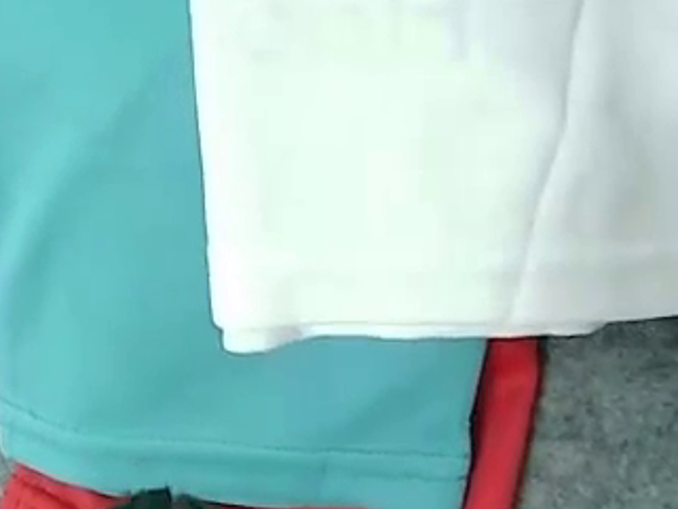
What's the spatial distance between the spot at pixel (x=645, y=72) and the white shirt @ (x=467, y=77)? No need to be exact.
Approx. 4 cm.
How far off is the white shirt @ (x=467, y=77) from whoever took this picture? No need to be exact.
Approx. 21 cm.
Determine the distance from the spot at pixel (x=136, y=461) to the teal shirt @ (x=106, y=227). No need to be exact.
Approx. 7 cm.
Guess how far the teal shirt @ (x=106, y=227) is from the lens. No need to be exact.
Approx. 23 cm.
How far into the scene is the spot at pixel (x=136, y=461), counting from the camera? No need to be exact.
Approx. 25 cm.
